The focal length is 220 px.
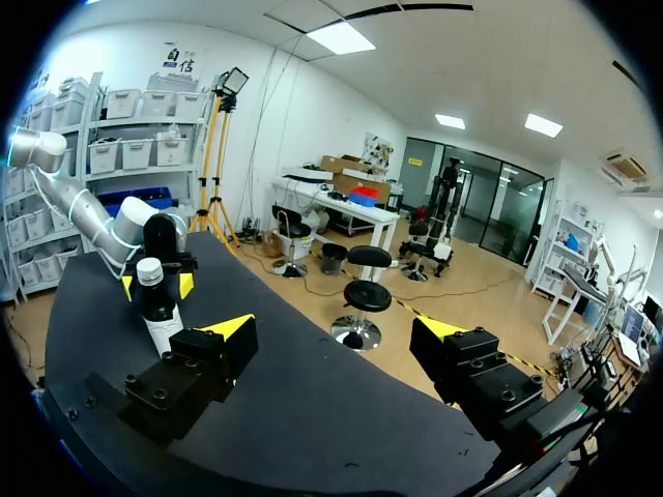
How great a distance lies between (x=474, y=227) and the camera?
4043mm

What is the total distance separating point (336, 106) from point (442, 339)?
135.61 inches

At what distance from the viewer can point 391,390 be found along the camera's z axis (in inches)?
12.49

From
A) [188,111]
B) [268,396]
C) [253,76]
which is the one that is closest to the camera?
[268,396]

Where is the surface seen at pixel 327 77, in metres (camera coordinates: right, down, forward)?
(-0.132, -2.425, 2.414)

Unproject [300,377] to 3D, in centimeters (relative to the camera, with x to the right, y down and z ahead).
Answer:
(-6.4, 22.8, 33.1)

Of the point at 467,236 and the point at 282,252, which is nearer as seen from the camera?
the point at 282,252

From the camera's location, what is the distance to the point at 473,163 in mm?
3723

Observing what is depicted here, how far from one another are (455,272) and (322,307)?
2.040 metres

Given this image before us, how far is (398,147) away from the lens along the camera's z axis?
14.502 feet

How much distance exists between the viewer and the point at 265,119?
7.011 ft

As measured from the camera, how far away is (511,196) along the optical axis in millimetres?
3331

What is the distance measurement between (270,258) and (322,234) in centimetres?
105.0

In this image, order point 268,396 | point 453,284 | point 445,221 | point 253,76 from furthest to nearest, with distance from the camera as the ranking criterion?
point 445,221 → point 453,284 → point 253,76 → point 268,396

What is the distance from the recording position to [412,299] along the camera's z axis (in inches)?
78.56

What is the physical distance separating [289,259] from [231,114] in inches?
66.81

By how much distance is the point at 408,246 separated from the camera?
267.5 cm

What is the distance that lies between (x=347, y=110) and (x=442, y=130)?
7.366 feet

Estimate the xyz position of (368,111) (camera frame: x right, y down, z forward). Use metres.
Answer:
(0.548, -2.403, 3.291)

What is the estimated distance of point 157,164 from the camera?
1184 mm

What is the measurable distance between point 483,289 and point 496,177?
8.780ft

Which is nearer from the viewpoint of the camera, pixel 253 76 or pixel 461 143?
pixel 253 76

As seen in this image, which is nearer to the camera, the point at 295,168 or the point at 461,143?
the point at 295,168
